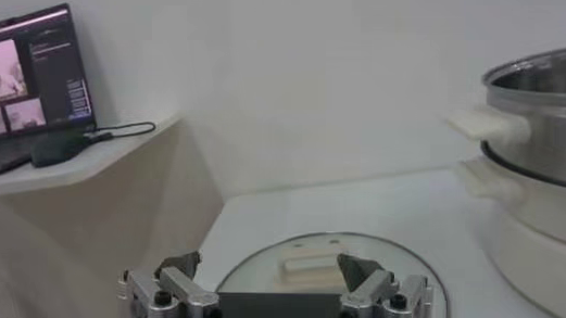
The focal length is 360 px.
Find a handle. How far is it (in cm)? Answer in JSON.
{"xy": [480, 122], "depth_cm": 32.4}
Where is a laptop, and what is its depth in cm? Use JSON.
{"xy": [12, 61], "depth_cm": 77.1}
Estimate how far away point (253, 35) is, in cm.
69.0
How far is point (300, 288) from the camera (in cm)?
41.5
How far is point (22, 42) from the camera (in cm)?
75.5
